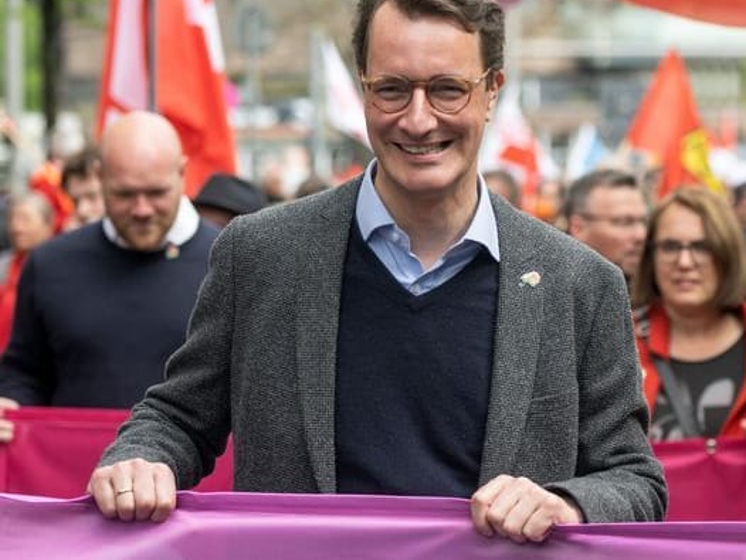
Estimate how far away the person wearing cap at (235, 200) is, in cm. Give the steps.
Endpoints: (199, 215), (258, 187)
Actual span ≈ 28.0 cm
Span in pixels = √((258 − 199)² + (215 − 187)²) = 65 px
Focal length ≈ 1900 px
Depth = focal length × actual span / span in pixels = 1900 × 28.0 / 65 = 818.5 cm
